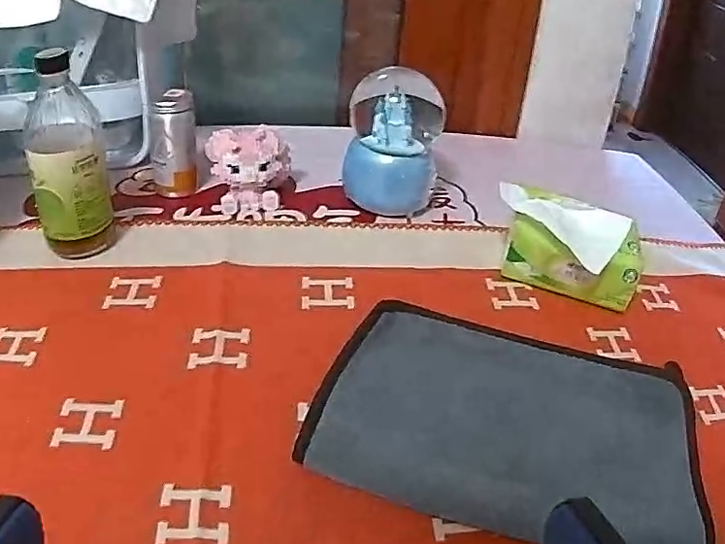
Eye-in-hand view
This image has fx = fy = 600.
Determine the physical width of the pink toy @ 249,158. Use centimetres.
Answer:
8.3
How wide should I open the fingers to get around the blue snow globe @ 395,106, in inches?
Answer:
3.2
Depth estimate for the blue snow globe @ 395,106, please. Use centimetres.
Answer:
57.0
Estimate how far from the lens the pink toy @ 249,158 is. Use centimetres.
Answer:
59.3
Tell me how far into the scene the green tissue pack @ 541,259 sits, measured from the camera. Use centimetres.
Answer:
51.7
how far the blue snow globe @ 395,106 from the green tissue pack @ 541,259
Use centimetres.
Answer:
21.2
